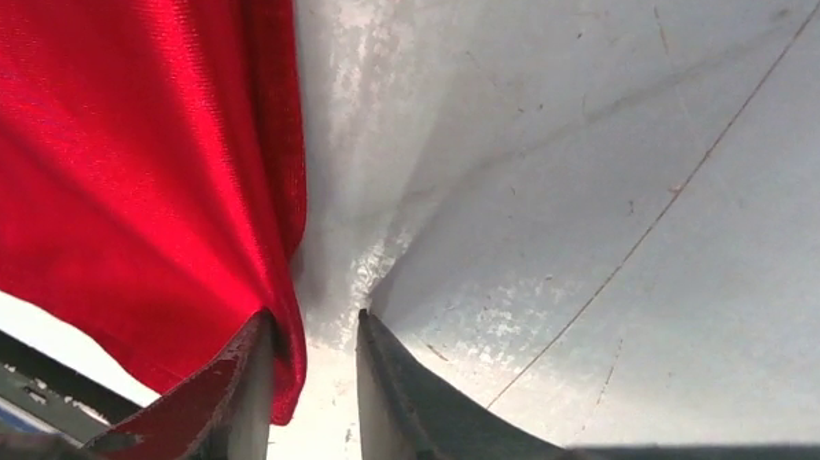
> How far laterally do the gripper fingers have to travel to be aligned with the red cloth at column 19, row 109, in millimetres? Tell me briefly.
Looks like 72 millimetres to the left.
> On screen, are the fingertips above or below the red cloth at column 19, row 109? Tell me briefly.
The fingertips appear below the red cloth at column 19, row 109 in the frame.
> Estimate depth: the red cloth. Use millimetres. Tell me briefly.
Depth: 144 millimetres.
